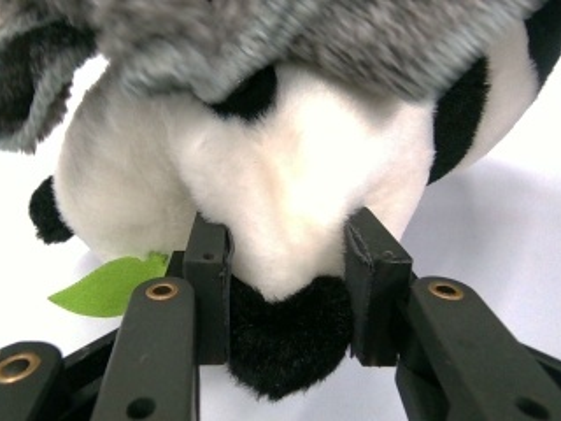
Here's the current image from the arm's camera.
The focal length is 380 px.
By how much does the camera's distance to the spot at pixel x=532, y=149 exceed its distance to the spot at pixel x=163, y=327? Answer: about 19.9cm
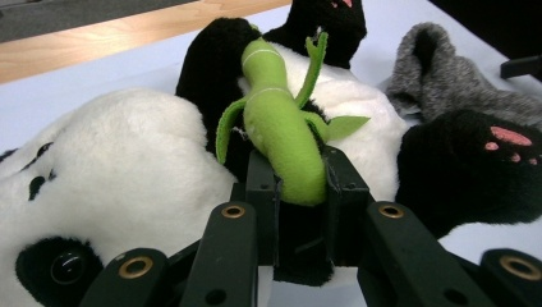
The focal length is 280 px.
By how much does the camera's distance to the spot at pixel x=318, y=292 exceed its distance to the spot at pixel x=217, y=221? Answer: about 12.6cm
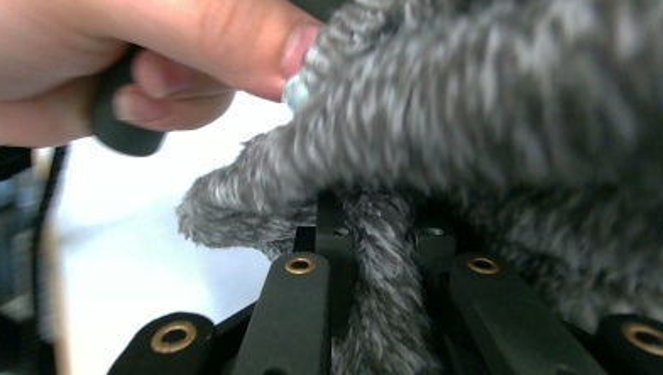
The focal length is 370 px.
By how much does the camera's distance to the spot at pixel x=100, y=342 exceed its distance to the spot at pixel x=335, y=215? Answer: about 12.4cm
